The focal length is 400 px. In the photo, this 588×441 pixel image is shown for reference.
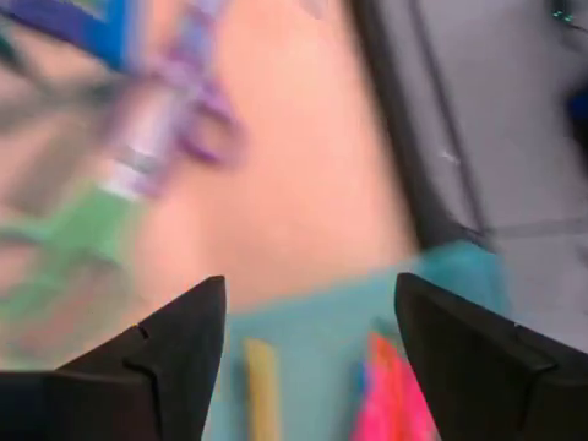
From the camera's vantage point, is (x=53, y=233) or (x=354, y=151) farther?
(x=354, y=151)

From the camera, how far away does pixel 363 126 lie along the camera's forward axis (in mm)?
301

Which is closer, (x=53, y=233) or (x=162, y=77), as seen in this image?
(x=53, y=233)

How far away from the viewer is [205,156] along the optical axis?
24.2 centimetres

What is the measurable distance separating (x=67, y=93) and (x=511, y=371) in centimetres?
23.8

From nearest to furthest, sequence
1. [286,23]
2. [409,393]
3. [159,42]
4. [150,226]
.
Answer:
[150,226] → [159,42] → [409,393] → [286,23]

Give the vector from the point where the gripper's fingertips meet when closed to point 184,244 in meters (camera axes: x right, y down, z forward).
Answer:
(-0.068, -0.005, 0.116)

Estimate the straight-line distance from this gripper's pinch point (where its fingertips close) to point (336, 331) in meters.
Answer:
0.158

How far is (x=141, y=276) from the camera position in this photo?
0.212m

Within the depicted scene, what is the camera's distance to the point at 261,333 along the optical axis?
23.5cm

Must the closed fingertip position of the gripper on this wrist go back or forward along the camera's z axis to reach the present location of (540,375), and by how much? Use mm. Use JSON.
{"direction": "back", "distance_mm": 50}

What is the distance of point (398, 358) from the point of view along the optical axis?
0.269 m

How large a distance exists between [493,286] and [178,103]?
0.219 metres

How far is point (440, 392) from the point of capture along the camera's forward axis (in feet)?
0.279

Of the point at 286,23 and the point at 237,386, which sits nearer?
the point at 237,386

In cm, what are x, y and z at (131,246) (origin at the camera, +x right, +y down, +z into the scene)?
(-8.9, 1.4, 21.3)

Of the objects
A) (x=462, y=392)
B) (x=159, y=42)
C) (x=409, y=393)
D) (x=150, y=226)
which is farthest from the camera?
(x=409, y=393)

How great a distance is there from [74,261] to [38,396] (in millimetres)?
188

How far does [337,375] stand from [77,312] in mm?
157

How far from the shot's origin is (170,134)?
235 mm

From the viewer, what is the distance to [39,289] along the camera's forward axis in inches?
7.46

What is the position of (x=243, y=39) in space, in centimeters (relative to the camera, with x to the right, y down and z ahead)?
(-3.5, -12.3, 27.0)

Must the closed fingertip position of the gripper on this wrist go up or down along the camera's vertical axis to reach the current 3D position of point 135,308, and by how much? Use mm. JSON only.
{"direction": "down", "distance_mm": 28}

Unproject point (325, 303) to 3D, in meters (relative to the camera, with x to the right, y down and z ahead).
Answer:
(0.020, 0.053, 0.258)

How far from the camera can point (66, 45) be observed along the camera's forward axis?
21.8 cm

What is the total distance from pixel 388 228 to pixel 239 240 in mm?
115

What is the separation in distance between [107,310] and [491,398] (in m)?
0.187
